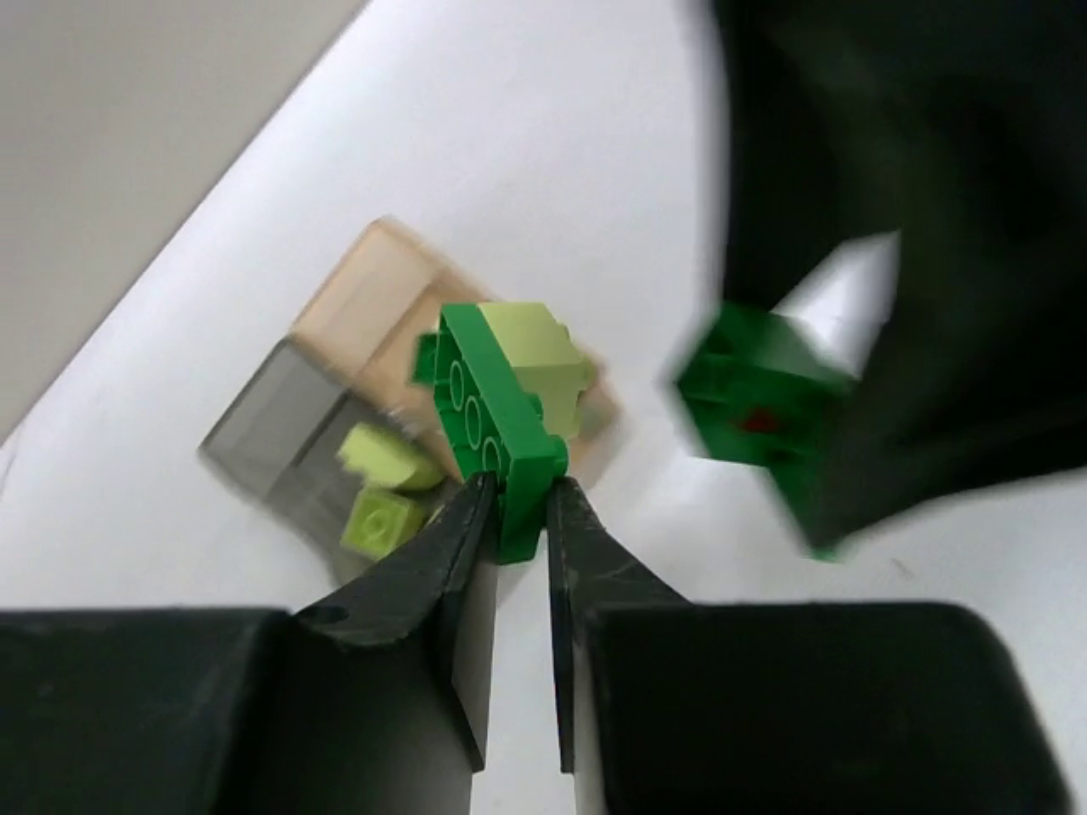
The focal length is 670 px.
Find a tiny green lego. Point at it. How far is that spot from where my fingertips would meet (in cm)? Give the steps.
Where the fingertips would meet: pixel (522, 489), depth ~ 14.9 cm
Tiny green lego: pixel (386, 518), depth ~ 35.4 cm
Forward = object depth - fingertip depth = 35.4 - 14.9 = 20.5 cm
Right of the fingertips ~ -8.1 cm
Down from the fingertips ~ 3.8 cm
Distance = sqrt(forward**2 + right**2 + down**2) = sqrt(20.5**2 + (-8.1)**2 + 3.8**2) = 22.4 cm
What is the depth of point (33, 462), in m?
0.476
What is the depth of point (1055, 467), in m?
0.123
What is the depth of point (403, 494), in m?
0.368
